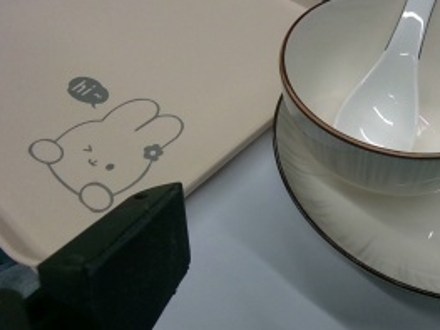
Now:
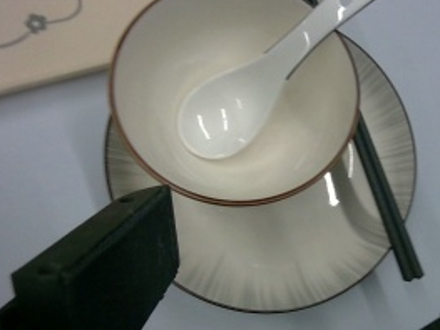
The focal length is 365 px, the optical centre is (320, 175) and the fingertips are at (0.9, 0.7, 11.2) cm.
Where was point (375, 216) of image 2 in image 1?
out of view
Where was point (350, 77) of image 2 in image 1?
out of view
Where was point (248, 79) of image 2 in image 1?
[382, 78]
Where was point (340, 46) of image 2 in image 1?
out of view
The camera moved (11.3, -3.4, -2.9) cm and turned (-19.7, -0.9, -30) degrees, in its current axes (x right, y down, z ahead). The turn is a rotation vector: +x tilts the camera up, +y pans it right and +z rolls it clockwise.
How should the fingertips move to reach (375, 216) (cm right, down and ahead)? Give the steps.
Match in image 1: out of view, so can't triangulate
Depth by eye ≈ 23.9 cm
Right of the camera = (x - centre x) × depth / focal length = (375 - 320) × 23.9 / 365 = 3.6 cm
Down from the camera = (y - centre y) × depth / focal length = (216 - 175) × 23.9 / 365 = 2.7 cm
From the fingertips = (right, down, depth) - fingertips = (3.6, 2.7, 23.9) - (0.9, 0.7, 11.2) = (2.7, 2.0, 12.7) cm
Between the fingers? no
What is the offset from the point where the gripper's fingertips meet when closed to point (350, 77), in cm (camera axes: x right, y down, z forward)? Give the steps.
Match in image 1: out of view, so can't triangulate
Depth by eye ≈ 18.5 cm
Right of the camera = (x - centre x) × depth / focal length = (350 - 320) × 18.5 / 365 = 1.5 cm
Down from the camera = (y - centre y) × depth / focal length = (77 - 175) × 18.5 / 365 = -5.0 cm
From the fingertips = (right, down, depth) - fingertips = (1.5, -5.0, 18.5) - (0.9, 0.7, 11.2) = (0.6, -5.7, 7.3) cm
Between the fingers? no
